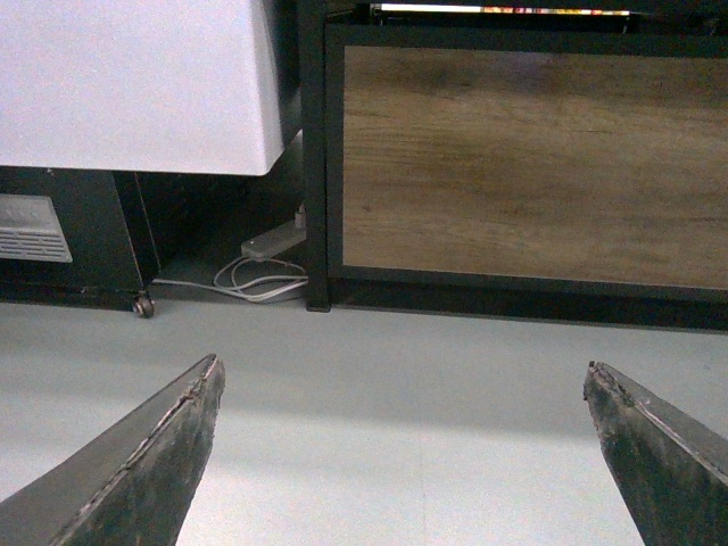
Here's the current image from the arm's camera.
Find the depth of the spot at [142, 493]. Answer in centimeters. About 7.0 cm from the camera.
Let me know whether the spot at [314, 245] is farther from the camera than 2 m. No.
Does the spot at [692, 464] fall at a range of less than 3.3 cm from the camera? No.
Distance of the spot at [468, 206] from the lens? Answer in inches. Somewhere near 32.6 in.
